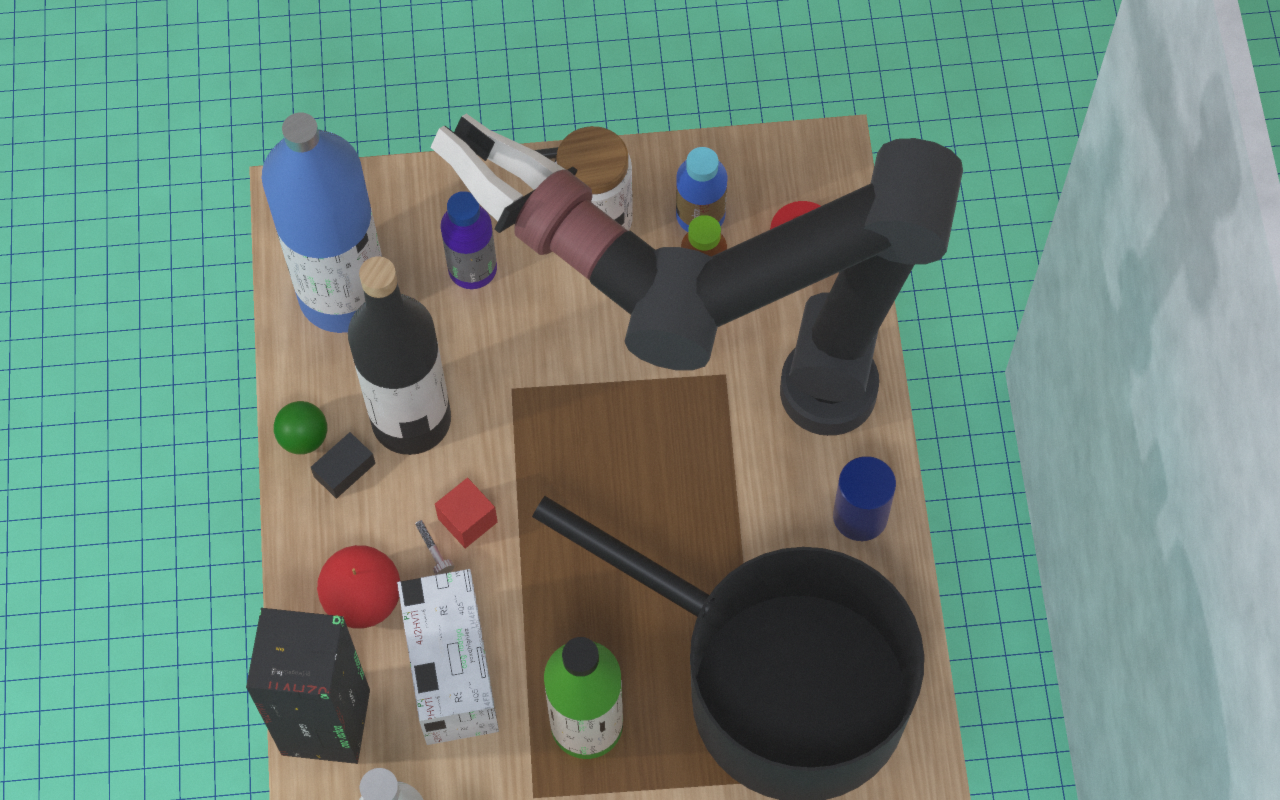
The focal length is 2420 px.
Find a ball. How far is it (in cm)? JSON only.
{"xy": [300, 427], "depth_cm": 222.7}
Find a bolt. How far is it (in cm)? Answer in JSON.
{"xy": [434, 551], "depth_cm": 221.4}
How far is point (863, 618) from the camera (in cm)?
219.3
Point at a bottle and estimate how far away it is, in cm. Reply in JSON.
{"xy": [468, 242], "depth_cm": 225.4}
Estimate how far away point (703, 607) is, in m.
2.082
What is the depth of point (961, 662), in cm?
290.1
